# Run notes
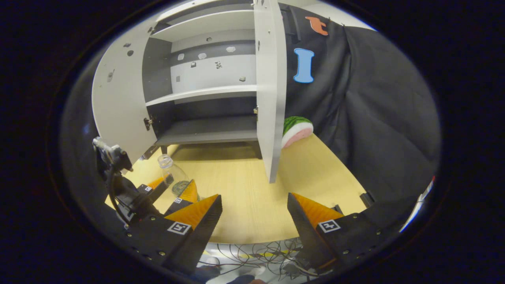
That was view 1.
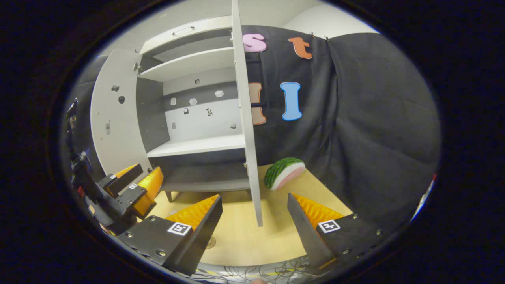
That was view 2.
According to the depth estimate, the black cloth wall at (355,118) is 62.7 cm from the camera.
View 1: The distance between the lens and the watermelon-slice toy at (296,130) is 55.3 cm.
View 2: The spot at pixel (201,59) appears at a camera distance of 41.0 cm.
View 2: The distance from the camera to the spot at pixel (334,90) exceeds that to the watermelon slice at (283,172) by 9.4 cm.
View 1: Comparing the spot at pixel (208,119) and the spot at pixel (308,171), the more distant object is the spot at pixel (208,119).
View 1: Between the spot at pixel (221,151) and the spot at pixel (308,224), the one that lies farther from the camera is the spot at pixel (221,151).
